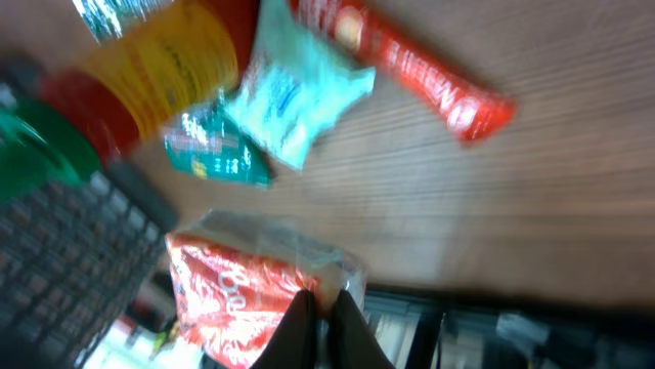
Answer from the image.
distance camera to the spot at pixel (592, 54) - 16 cm.
the spot at pixel (88, 190) ↔ the spot at pixel (503, 198) distance - 50 cm.
which farther the spot at pixel (194, 154) vs the spot at pixel (25, 129) - The spot at pixel (194, 154).
the spot at pixel (503, 198)-the spot at pixel (88, 190) closer to camera - The spot at pixel (503, 198).
distance from camera to the spot at pixel (41, 200) - 41 cm.
the spot at pixel (41, 200) ↔ the spot at pixel (261, 138) distance - 35 cm.
lens-to-spot at pixel (261, 138) distance - 26 cm.
